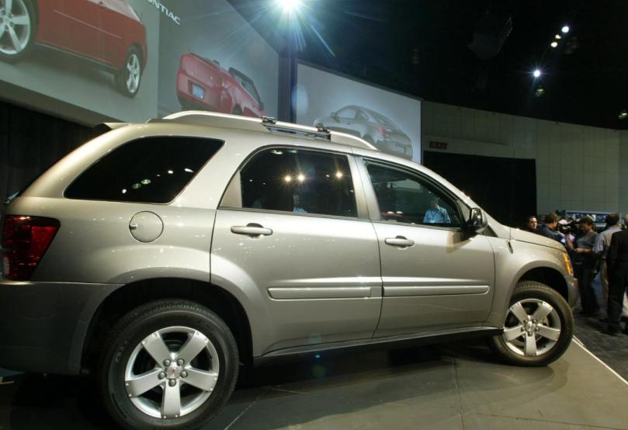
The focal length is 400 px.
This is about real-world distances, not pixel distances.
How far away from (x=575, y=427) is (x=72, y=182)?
3.00 m

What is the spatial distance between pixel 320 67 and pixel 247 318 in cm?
779

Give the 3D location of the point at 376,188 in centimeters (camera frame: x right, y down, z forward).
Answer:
(42, -18, 272)

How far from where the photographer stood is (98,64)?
4.24 metres

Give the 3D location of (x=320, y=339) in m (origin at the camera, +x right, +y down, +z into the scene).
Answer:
(0.04, 0.73, 2.35)

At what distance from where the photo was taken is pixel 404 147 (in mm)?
10405

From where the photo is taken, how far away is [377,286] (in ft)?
8.09

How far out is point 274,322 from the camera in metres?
2.18

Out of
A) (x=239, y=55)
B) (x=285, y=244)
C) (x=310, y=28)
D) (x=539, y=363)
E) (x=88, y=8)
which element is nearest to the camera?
(x=285, y=244)

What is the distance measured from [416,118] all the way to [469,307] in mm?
9056

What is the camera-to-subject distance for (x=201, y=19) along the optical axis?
595 centimetres

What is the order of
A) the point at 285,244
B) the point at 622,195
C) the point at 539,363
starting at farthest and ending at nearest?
the point at 622,195 → the point at 539,363 → the point at 285,244

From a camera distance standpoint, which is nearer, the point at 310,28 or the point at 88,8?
the point at 88,8

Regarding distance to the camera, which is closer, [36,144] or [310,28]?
[36,144]

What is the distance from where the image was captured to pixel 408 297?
2.59 meters

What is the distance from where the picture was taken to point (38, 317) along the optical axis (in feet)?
5.74

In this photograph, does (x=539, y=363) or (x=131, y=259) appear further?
(x=539, y=363)

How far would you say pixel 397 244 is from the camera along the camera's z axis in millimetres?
2561

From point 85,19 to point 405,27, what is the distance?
648 centimetres

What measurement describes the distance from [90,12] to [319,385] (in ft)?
13.7

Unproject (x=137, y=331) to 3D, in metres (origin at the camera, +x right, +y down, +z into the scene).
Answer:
(-0.83, 0.55, 1.87)

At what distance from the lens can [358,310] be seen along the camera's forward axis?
95.1 inches

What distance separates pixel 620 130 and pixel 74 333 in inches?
867
